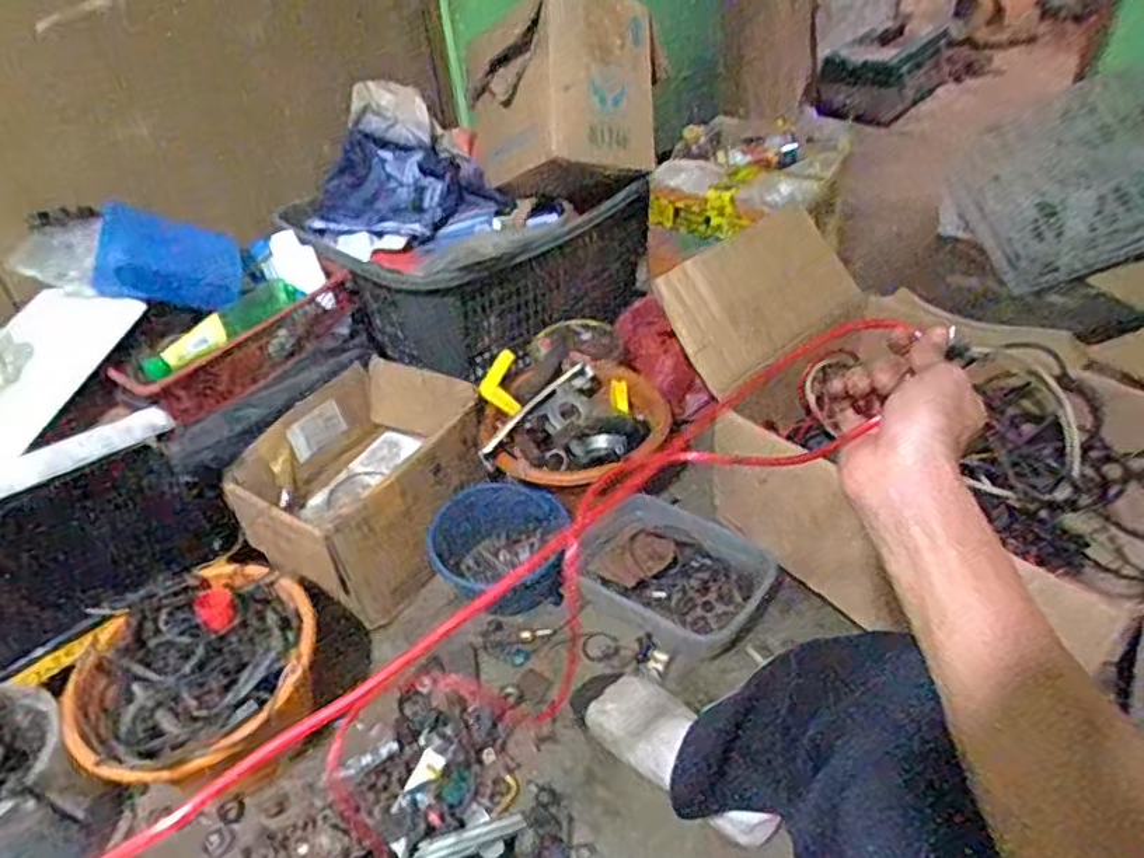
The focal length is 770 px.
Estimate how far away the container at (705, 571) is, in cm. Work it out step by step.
Endpoints: (595, 524), (752, 621)
True size ~ 24.4 cm
Size in pixels = sqrt((752 - 595)**2 + (621 - 524)**2) = 185 px
Depth = focal length * true size / size in pixels = 770 * 24.4 / 185 = 101.6 cm
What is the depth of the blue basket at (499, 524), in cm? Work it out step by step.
Endpoints: (430, 523), (569, 523)
True size ~ 18.8 cm
Size in pixels = 569 - 430 = 139 px
Depth = focal length * true size / size in pixels = 770 * 18.8 / 139 = 104.1 cm
